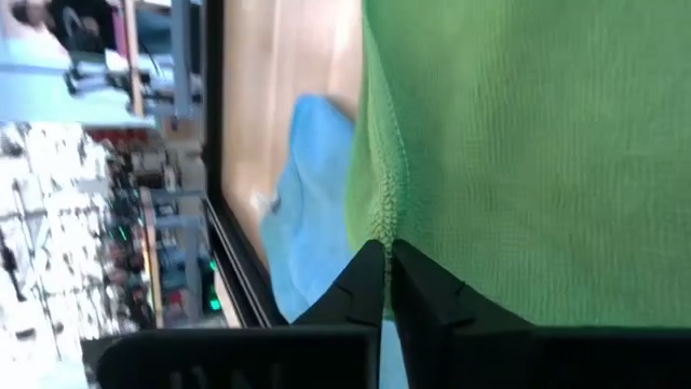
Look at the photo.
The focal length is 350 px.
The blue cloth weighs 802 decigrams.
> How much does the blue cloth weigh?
802 decigrams
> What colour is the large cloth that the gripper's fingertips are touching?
The large cloth is green.
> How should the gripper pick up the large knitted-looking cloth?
Pinch it by the edge and lift gently.
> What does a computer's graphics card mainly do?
It renders images for the display.
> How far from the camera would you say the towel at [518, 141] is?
0.3ft.
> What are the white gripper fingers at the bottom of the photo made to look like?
The gripper fingers are black, not white.
